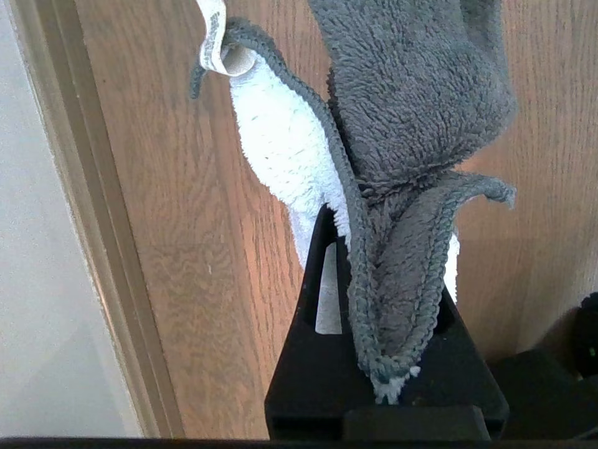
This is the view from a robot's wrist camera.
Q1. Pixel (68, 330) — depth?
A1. 0.438m

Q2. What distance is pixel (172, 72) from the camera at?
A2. 0.434m

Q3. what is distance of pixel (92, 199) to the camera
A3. 0.455m

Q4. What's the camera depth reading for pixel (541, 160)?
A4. 0.428m

